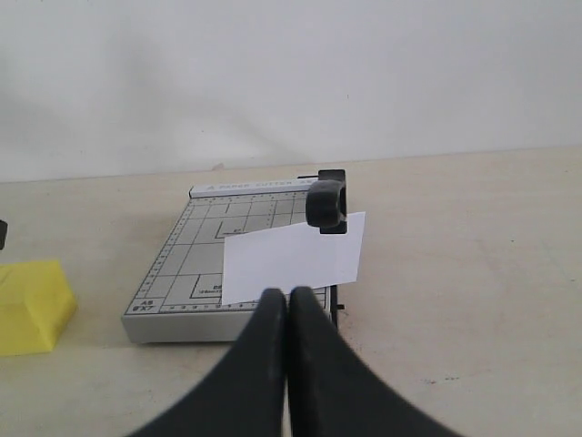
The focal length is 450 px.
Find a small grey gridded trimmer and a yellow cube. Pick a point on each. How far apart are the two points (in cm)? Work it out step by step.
Small grey gridded trimmer: at (175, 307), depth ≈ 38.5 cm
Yellow cube: at (37, 299), depth ≈ 39.6 cm
Gap in the image plane ≈ 12.3 cm
Depth gap = 39.6 − 38.5 = 1.1 cm
Total distance = √(gap in the image plane² + depth gap²) = √(12.3² + 1.1²) = 12.3 cm
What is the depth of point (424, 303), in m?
0.41
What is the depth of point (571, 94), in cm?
60.2
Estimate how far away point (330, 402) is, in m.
0.07
